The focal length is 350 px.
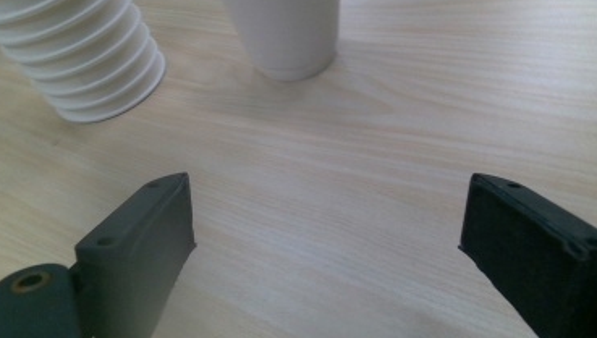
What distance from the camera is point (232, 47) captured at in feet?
0.899

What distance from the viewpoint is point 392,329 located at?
137 millimetres

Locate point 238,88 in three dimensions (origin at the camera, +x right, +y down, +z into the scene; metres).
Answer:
(-0.041, -0.056, 0.242)

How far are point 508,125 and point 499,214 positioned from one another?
129 mm

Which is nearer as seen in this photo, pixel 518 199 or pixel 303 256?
pixel 518 199

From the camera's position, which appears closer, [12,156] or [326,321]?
[326,321]

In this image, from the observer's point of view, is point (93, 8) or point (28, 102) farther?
point (28, 102)

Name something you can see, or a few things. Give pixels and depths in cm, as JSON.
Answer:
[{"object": "single cup", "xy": [290, 20], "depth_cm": 19.6}]

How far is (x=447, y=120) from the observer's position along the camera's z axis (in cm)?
19.6

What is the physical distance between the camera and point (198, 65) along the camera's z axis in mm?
266

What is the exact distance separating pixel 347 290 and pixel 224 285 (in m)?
0.055

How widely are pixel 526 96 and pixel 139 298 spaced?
0.216 meters

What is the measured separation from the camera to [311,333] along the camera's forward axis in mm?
140

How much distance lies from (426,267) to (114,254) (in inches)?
4.94

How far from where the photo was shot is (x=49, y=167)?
222 mm

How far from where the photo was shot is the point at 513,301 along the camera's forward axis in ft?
0.264

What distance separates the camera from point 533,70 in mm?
210

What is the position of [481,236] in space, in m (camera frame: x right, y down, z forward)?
(0.047, 0.017, 0.090)
